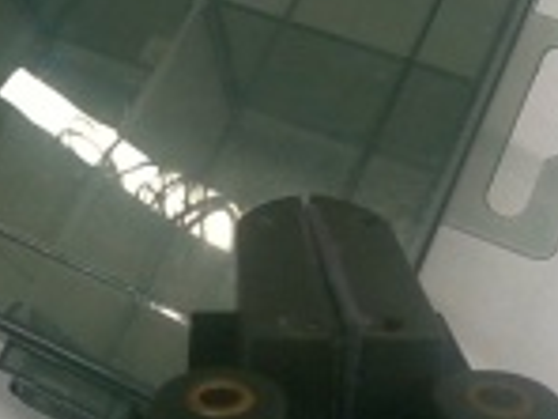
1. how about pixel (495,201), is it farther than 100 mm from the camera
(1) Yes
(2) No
(1)
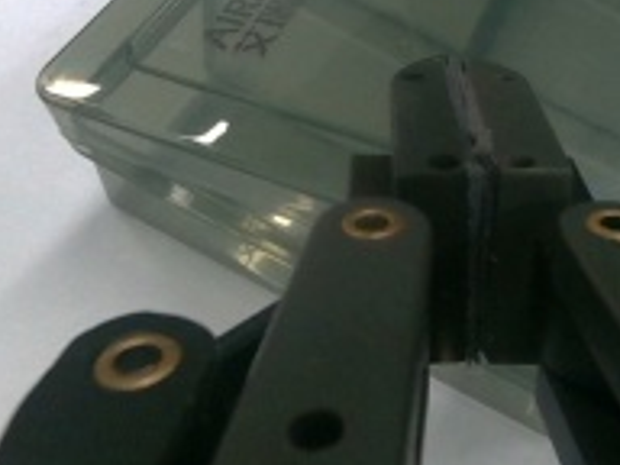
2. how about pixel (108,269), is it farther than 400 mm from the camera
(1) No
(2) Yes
(1)
